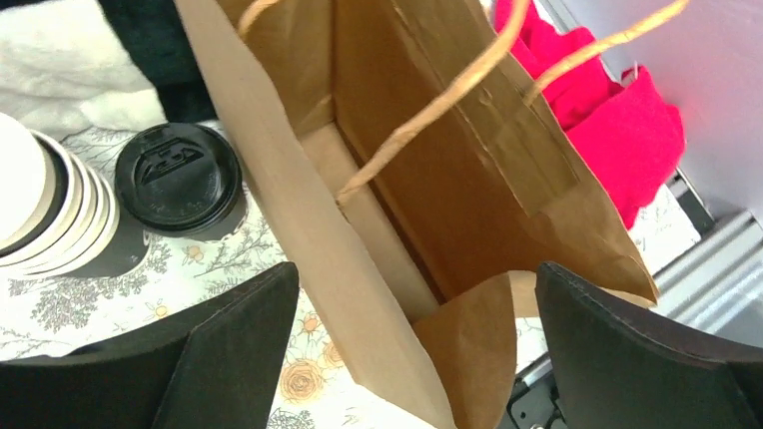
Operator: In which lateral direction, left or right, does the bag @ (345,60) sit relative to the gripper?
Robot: left
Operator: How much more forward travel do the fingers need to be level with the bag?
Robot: approximately 0.23 meters
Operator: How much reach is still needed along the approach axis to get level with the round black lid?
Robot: approximately 0.15 meters
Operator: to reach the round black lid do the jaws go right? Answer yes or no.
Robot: no
